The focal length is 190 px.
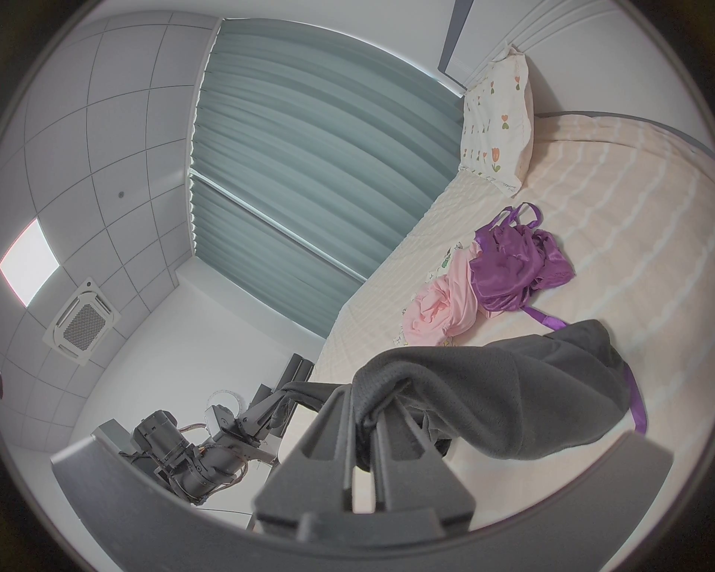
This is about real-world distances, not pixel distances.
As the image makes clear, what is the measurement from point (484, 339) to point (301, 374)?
2837mm

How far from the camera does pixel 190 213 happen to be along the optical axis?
2133 mm

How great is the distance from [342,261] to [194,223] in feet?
7.750

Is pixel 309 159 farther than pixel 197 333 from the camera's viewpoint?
No

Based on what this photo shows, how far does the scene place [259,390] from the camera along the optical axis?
2.223m

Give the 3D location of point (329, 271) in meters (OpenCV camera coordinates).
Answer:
(-0.308, -0.168, 2.175)

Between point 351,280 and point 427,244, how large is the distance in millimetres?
1379

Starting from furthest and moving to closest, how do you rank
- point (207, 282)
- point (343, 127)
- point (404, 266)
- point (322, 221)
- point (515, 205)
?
point (207, 282) > point (322, 221) > point (343, 127) > point (404, 266) > point (515, 205)

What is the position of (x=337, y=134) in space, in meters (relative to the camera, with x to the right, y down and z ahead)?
(-0.145, -1.166, 1.240)

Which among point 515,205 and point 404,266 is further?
point 404,266

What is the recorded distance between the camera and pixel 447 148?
1126mm

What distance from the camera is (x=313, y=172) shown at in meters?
1.486

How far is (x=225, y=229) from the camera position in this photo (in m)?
2.179

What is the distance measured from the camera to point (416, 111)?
1019mm

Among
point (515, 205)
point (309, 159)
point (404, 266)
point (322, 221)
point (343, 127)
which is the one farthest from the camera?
point (322, 221)

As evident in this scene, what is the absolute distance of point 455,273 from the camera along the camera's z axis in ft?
1.304

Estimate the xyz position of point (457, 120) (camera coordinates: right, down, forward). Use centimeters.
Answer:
(69.6, -115.4, 98.1)

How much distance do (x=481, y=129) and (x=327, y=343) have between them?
67.62 inches

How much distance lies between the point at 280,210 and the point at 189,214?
1.682m

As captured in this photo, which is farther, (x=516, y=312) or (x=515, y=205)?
(x=515, y=205)

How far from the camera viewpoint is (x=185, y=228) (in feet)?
7.370

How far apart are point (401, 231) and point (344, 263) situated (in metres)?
0.704

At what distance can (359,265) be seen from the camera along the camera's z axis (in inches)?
79.48
